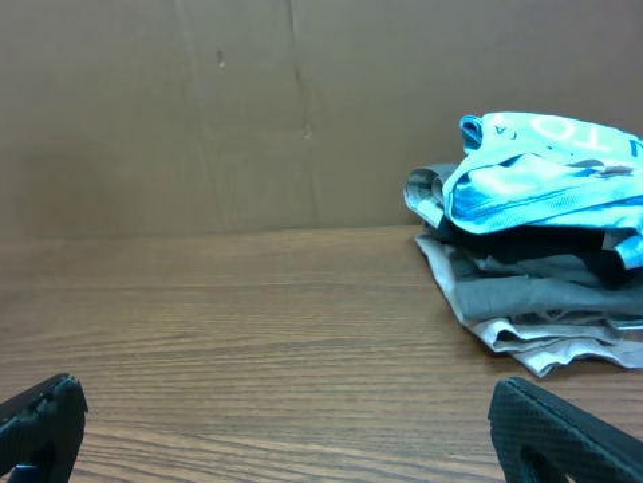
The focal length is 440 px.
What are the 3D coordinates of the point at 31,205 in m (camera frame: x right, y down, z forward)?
(-0.496, -0.061, 0.701)

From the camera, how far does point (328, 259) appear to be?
56.4 cm

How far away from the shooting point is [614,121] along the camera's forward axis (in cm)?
55.8

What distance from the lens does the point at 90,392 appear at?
37.3 centimetres

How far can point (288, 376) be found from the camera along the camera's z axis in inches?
14.73

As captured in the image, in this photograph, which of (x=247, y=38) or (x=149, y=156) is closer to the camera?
(x=247, y=38)

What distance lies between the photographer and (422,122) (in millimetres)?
579

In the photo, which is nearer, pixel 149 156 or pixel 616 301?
pixel 616 301

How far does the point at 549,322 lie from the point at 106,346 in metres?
0.412

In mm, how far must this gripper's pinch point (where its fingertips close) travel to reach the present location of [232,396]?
287

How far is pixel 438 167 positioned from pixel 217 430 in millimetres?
366

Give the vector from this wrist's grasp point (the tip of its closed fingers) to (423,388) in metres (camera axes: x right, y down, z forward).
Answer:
(0.088, 0.081, 0.256)

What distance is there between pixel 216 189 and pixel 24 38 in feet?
1.113

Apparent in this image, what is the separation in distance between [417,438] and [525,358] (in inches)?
4.46

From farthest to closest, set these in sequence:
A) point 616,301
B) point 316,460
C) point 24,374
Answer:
point 24,374, point 616,301, point 316,460

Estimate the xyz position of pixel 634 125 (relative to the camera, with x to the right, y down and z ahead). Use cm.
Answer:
(37.9, -14.2, 55.7)

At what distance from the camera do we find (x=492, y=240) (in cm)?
39.0

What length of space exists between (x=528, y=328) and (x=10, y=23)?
0.733 meters

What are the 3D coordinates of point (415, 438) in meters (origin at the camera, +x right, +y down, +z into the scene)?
(0.065, 0.137, 0.309)

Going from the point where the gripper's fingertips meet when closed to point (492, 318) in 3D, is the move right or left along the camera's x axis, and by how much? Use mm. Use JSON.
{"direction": "right", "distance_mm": 143}

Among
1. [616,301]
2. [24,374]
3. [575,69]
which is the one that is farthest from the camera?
[575,69]

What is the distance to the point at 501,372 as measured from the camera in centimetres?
35.9

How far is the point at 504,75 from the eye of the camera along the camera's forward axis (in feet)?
1.789

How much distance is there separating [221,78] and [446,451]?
0.503 meters

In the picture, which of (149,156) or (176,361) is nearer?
(176,361)

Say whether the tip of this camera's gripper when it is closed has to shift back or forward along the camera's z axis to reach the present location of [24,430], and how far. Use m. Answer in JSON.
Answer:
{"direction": "back", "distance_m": 0.025}

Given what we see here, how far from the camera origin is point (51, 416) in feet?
0.257
